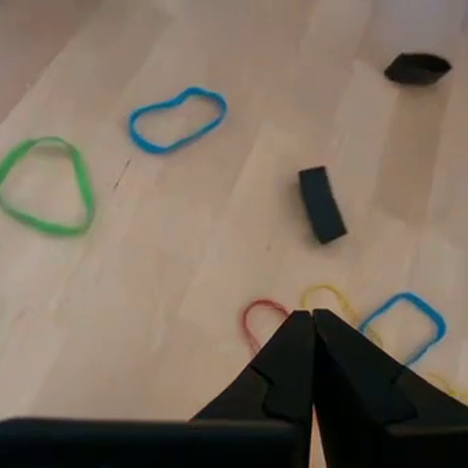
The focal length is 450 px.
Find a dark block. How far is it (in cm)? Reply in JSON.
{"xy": [320, 205], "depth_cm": 29.2}
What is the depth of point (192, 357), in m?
0.25
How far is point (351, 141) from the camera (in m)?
0.34
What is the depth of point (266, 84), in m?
0.34
